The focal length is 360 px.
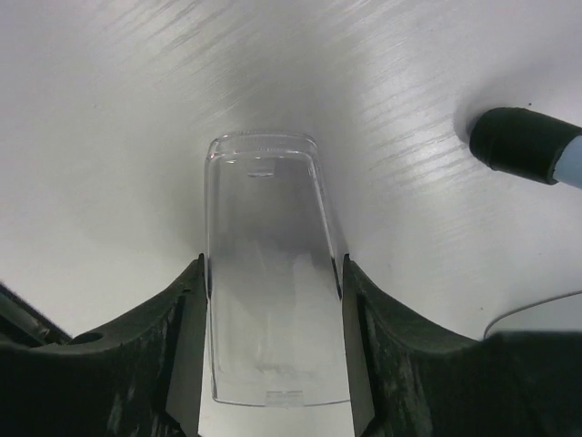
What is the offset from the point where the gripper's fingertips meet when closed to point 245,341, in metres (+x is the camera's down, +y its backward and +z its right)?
(0.040, -0.028, -0.017)

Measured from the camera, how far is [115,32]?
0.106 m

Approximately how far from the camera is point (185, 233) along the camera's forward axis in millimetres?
146

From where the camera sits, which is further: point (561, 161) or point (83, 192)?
point (83, 192)

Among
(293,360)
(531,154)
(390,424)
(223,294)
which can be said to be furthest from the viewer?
(293,360)

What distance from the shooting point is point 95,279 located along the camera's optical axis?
0.534 feet

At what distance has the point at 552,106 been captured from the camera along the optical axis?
0.374ft

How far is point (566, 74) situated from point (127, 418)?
0.148 meters

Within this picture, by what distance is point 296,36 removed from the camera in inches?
4.15

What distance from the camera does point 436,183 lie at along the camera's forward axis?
0.130m

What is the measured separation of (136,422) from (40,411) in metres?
0.027

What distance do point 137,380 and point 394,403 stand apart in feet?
0.168

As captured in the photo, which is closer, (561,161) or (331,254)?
(561,161)

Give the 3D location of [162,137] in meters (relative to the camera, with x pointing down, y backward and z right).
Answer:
(-0.029, -0.124, -0.046)

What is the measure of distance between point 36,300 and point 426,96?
19.5 centimetres

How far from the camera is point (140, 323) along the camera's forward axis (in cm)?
8.3

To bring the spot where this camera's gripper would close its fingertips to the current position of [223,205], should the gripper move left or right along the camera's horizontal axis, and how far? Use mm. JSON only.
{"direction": "left", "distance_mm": 21}

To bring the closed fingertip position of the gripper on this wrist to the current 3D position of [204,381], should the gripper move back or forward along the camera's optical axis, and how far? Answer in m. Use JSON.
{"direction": "forward", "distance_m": 0.056}

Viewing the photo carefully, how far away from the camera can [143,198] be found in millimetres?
138

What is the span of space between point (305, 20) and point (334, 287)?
4.12 inches

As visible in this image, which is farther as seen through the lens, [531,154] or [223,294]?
[223,294]

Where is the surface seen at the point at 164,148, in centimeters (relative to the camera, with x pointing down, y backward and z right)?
(-2.5, -12.6, -4.6)

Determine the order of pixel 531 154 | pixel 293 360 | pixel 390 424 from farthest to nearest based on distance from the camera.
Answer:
pixel 293 360
pixel 531 154
pixel 390 424

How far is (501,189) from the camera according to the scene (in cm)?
13.1

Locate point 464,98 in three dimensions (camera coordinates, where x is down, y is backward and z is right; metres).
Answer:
(-0.039, -0.114, 0.055)

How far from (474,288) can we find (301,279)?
0.254 ft

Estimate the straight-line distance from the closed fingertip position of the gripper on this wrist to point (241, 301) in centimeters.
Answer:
2.8
